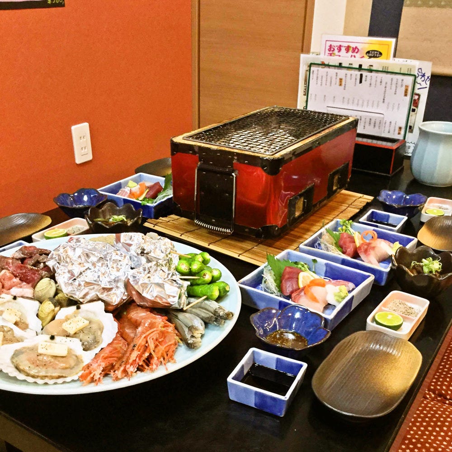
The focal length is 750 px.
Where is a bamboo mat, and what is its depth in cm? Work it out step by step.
Pixel: (261, 246)
Edges: (146, 226), (372, 199)
Size in the image = √((372 − 146)² + (226 − 199)²) = 228 px
True size ≈ 40.6 cm
Depth = focal length × true size / size in the image = 750 × 40.6 / 228 = 133.6 cm
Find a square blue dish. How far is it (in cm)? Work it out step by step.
Pixel: (322, 271)
Edges: (239, 286), (371, 286)
Size in the image = 371 − 239 = 132 px
True size ≈ 19.5 cm
Depth = focal length × true size / size in the image = 750 × 19.5 / 132 = 110.8 cm
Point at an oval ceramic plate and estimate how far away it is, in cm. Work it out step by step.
Pixel: (367, 374)
Edges: (315, 394), (419, 352)
Size in the image = √((419 − 315)² + (394 − 352)²) = 112 px
True size ≈ 14.5 cm
Depth = focal length × true size / size in the image = 750 × 14.5 / 112 = 97.1 cm
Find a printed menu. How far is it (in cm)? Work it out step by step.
Pixel: (363, 97)
Edges: (308, 81), (410, 110)
Size in the image = √((410 − 308)² + (110 − 81)²) = 106 px
True size ≈ 23.3 cm
Depth = focal length × true size / size in the image = 750 × 23.3 / 106 = 164.9 cm
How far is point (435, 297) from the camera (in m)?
1.138
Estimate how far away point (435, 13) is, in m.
2.173
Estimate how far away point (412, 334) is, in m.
1.059
